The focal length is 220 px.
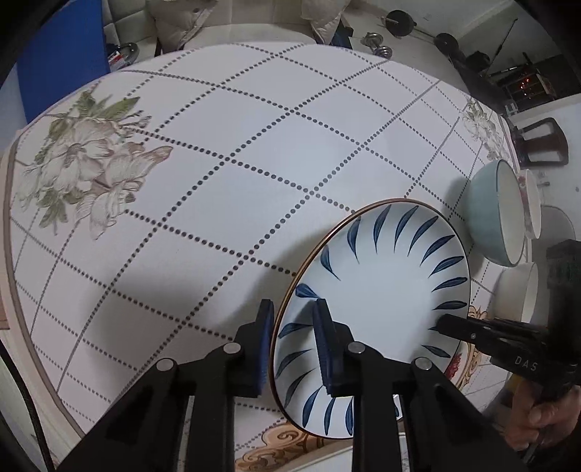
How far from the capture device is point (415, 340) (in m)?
0.162

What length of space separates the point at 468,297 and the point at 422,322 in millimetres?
52

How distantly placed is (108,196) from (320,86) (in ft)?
0.595

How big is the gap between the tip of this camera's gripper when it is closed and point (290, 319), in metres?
0.010

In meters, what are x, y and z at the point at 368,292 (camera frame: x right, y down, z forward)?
(0.054, 0.032, 0.149)

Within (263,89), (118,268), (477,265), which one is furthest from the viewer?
(477,265)

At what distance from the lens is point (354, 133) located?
0.153 metres

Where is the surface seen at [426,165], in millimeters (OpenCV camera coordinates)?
(128, -78, 173)

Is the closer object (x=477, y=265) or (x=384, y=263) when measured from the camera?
(x=384, y=263)

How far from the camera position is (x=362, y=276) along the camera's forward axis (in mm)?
145

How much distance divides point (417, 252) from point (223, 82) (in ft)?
0.646

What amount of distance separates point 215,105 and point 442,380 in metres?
0.196

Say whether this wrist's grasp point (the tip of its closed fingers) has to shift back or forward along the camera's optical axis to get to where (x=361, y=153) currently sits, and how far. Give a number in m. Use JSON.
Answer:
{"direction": "forward", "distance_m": 0.024}

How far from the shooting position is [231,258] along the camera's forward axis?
0.437 ft

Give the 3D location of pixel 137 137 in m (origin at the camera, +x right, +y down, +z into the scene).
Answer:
(-0.109, -0.077, 0.114)

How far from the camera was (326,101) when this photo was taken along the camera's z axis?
0.483 ft

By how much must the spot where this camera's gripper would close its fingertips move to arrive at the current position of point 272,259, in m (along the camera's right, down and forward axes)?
(-0.012, -0.027, 0.009)

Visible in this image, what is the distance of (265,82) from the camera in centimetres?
13.5

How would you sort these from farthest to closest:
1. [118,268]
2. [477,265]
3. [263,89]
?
[477,265] > [263,89] > [118,268]

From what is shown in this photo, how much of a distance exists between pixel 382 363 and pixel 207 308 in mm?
106

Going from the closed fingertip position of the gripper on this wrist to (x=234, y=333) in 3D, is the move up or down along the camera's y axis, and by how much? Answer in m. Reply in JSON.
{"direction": "down", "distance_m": 0.021}

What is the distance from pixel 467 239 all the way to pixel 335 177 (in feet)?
0.573

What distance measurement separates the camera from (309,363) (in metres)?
0.136

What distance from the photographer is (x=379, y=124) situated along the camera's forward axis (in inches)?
6.27

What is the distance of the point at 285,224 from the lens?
14.1 cm
